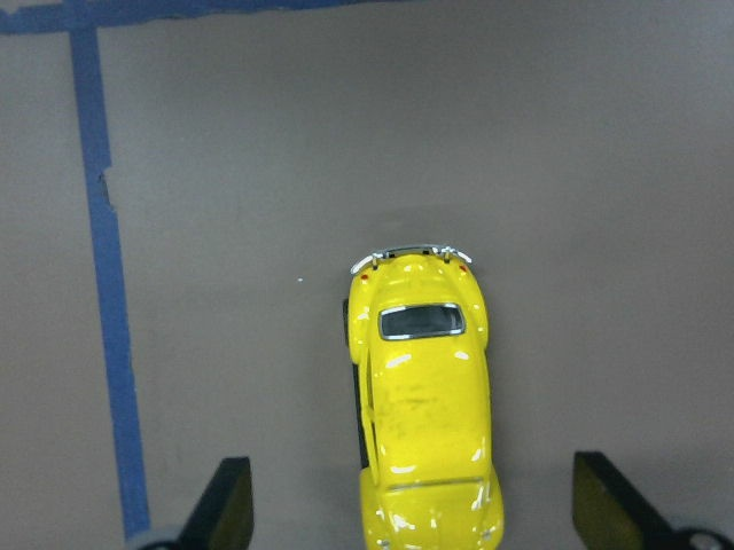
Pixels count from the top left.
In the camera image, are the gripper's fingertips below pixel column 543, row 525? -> no
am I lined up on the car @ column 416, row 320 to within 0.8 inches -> no
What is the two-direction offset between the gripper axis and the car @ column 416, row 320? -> 0.1 inches to the right, then 1.7 inches up
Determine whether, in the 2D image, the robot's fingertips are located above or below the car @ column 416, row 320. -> below
